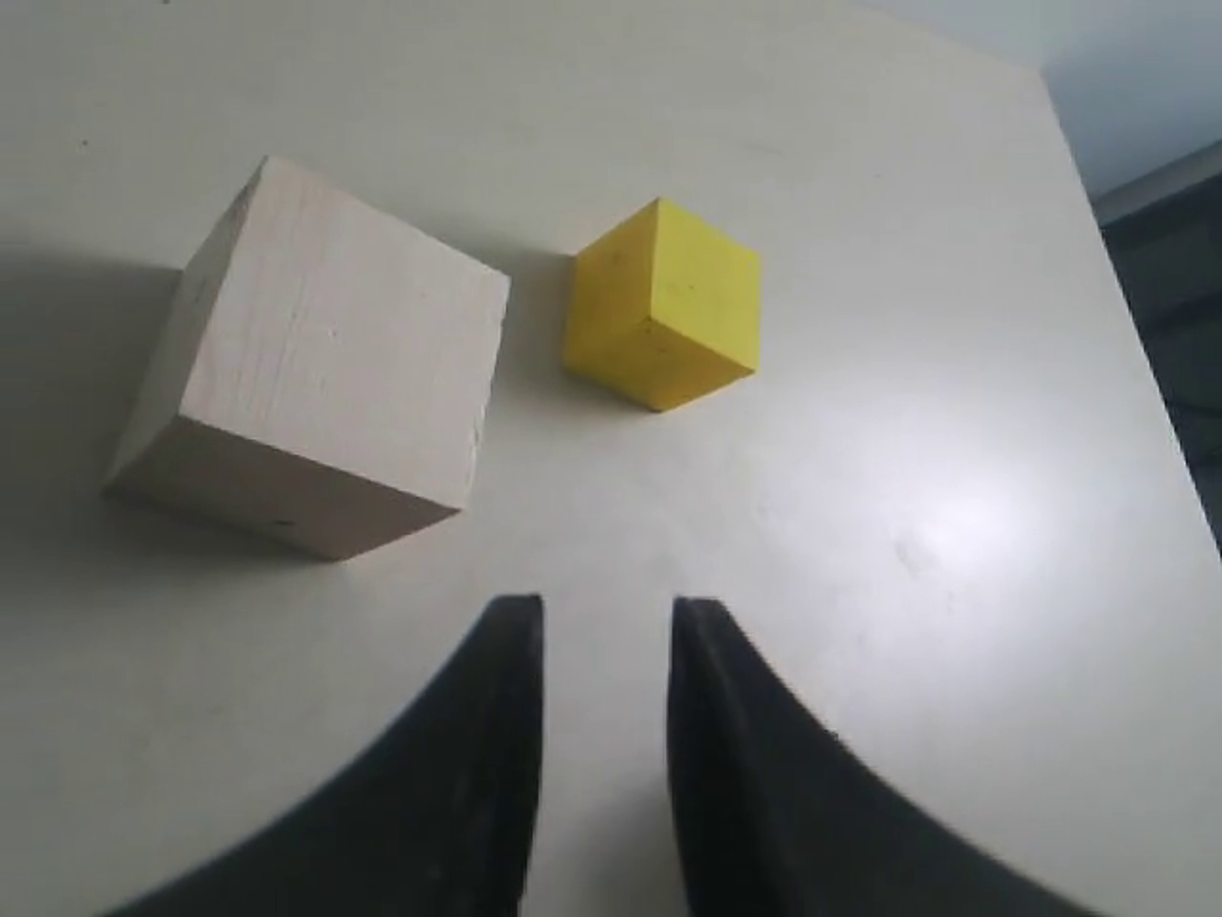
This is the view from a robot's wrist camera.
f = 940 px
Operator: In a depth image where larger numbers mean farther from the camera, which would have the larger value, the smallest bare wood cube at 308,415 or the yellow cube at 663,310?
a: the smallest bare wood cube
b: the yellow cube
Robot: b
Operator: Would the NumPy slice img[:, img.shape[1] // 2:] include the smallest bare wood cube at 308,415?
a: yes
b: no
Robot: b
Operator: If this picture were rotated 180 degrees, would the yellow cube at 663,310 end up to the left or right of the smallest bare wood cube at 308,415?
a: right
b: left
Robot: b
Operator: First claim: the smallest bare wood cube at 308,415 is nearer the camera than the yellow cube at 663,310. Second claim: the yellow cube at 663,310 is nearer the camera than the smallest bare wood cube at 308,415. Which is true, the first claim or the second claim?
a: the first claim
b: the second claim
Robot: a
